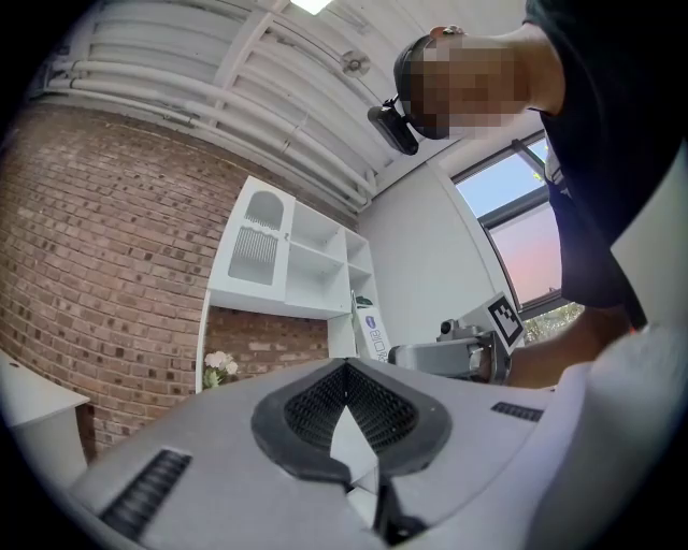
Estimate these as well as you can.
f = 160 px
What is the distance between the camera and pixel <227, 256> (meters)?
0.561 meters
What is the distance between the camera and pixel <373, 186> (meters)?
1.695 meters
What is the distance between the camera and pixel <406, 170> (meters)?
1.596 meters
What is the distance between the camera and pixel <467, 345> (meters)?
0.142 meters
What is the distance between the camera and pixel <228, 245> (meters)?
0.578 meters
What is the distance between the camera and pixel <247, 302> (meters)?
0.642 meters
